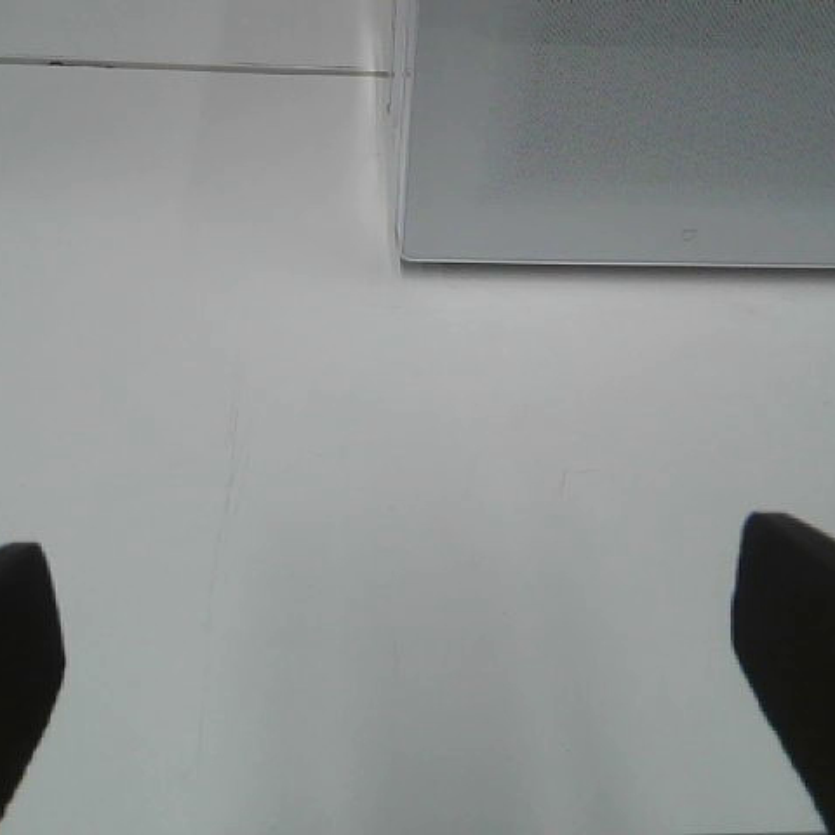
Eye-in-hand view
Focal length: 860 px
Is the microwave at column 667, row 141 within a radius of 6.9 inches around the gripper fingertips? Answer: no
